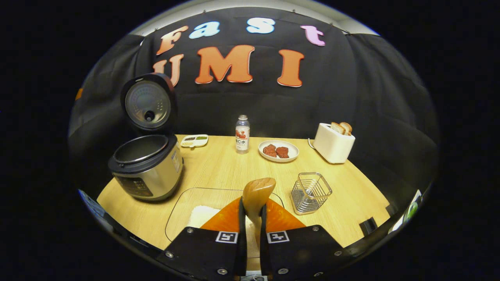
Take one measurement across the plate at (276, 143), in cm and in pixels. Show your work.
Real size: about 20.6 cm
Opposite edges: (258, 147), (298, 154)
Size in pixels = sqrt((298 - 258)^2 + (154 - 147)^2) = 41 px
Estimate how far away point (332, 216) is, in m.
0.236
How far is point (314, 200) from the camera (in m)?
0.261
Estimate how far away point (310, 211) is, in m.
0.258
